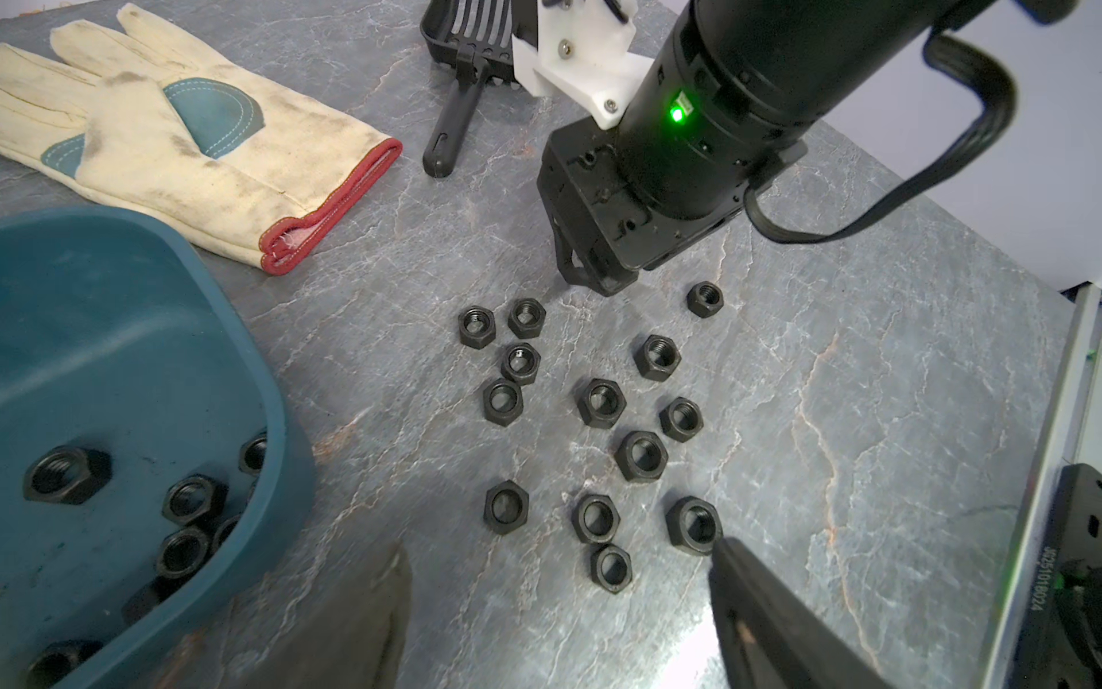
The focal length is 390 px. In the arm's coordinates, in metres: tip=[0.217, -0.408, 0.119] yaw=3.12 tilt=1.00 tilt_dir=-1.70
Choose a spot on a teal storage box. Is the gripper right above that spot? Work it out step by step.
Teal storage box: at (135, 374)
Where the gripper would land: (518, 568)
Gap right in the picture ≈ -0.192 m
Gap up in the picture ≈ 0.078 m
Picture right, in the arm's axes = (cos(yaw), sin(yaw)) = (cos(3.12), sin(3.12)) = (-1.000, 0.022)
Picture up, in the arm's axes = (-sin(yaw), cos(yaw)) = (-0.022, -1.000)
Move = gap right × picture right + gap up × picture up = -0.192 × (-1.000, 0.022) + 0.078 × (-0.022, -1.000) = (0.190, -0.082) m
Target = tip + move = (0.217, -0.408) + (0.190, -0.082) = (0.407, -0.490) m
Length of the move = √(0.190² + (-0.082)²) = 0.207 m
Lined up (within 0.02 m)? 0.207 ≥ 0.02, so no
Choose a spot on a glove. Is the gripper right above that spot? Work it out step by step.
Glove: at (170, 135)
Where the gripper would land: (518, 568)
Gap right in the picture ≈ -0.226 m
Gap up in the picture ≈ 0.216 m
Picture right, in the arm's axes = (cos(yaw), sin(yaw)) = (cos(3.12), sin(3.12)) = (-1.000, 0.022)
Picture up, in the arm's axes = (-sin(yaw), cos(yaw)) = (-0.022, -1.000)
Move = gap right × picture right + gap up × picture up = -0.226 × (-1.000, 0.022) + 0.216 × (-0.022, -1.000) = (0.221, -0.221) m
Target = tip + move = (0.217, -0.408) + (0.221, -0.221) = (0.438, -0.629) m
Length of the move = √(0.221² + (-0.221)²) = 0.313 m
Lined up (within 0.02 m)? 0.313 ≥ 0.02, so no
